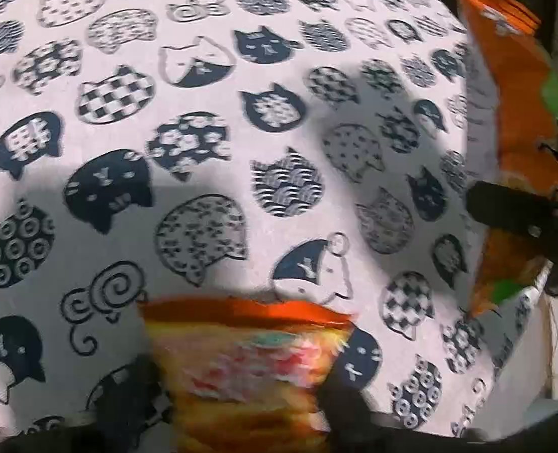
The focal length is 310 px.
- Distance to point (474, 336) exceeds distance to point (111, 447) by how much? [cm]
= 10.8
- Distance to point (157, 60) exceeds distance to point (62, 119) by how much? [cm]
= 2.7
- Distance to point (437, 299) exceeds distance to point (76, 362) by how much? [cm]
= 7.1
